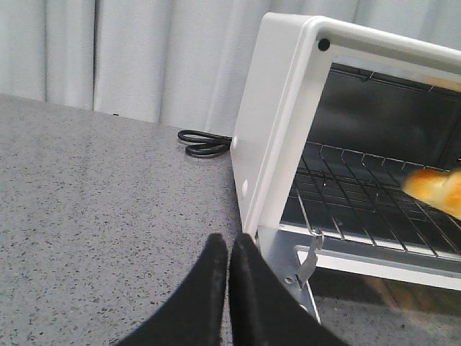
Only counting the approach direction, the bread located at (436,187) is forward of the fingertip plane by 17.2 cm.
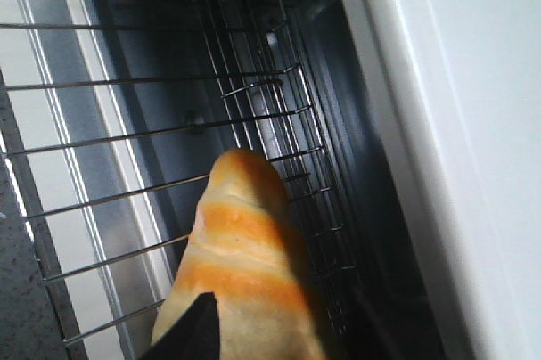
Only counting the approach direction, the bread is forward of the fingertip plane by 5.4 cm.
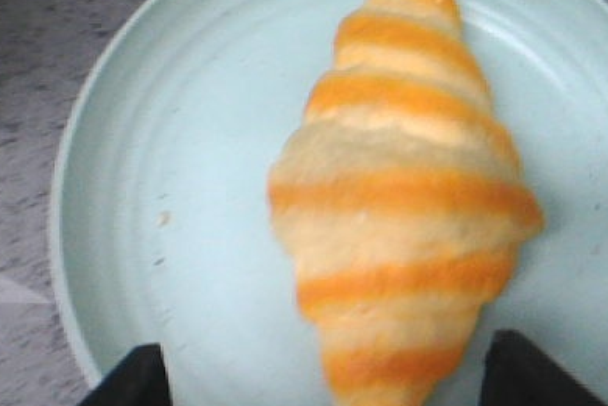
Only counting the approach direction, the pale green plate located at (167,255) is forward of the fingertip plane by 13.5 cm.
